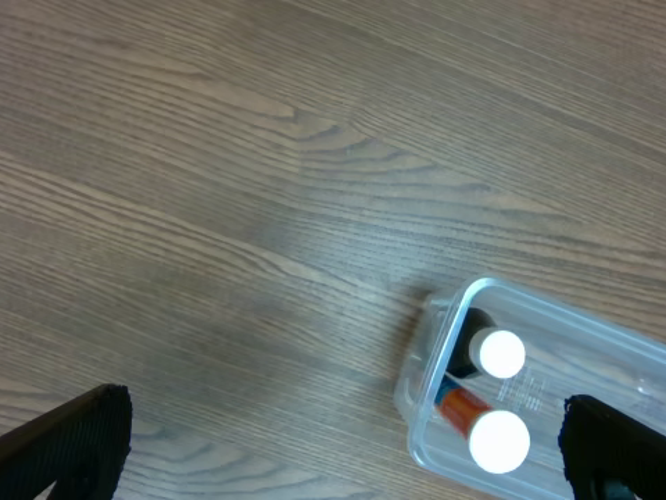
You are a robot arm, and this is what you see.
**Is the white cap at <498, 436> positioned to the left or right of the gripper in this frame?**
right

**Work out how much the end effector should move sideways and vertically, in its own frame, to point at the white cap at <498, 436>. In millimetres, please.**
86 mm to the right, 130 mm down

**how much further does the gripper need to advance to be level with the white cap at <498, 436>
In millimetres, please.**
109 mm

